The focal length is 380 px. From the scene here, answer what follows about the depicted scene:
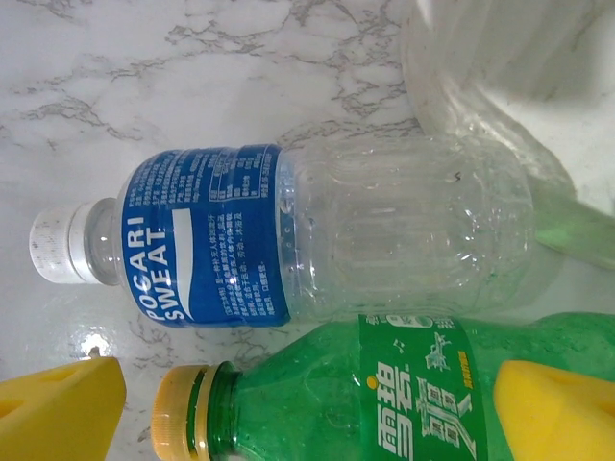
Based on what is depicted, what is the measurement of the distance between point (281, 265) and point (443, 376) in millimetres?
53

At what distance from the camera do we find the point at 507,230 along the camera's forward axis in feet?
0.363

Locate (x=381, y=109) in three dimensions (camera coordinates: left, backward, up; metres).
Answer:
(-0.036, -0.182, 0.060)

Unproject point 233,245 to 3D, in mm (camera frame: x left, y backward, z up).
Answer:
(20, -105, -3)

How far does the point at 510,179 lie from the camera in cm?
11.4

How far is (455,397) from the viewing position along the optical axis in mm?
98

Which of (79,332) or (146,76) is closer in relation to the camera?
(79,332)

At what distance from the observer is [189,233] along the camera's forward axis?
10.6cm

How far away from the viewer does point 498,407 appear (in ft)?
0.308

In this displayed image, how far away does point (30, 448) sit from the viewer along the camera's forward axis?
0.064m

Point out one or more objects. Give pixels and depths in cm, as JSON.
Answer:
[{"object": "yellow cap", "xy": [176, 413], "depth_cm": 11.6}, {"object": "blue label", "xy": [252, 230], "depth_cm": 10.5}]

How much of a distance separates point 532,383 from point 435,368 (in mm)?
26

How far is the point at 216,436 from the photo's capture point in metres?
0.113

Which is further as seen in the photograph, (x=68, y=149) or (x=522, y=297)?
(x=68, y=149)

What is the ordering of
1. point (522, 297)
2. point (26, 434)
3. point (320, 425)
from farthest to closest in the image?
point (522, 297) → point (320, 425) → point (26, 434)

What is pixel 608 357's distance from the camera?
11.1 centimetres

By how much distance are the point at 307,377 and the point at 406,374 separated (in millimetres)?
28
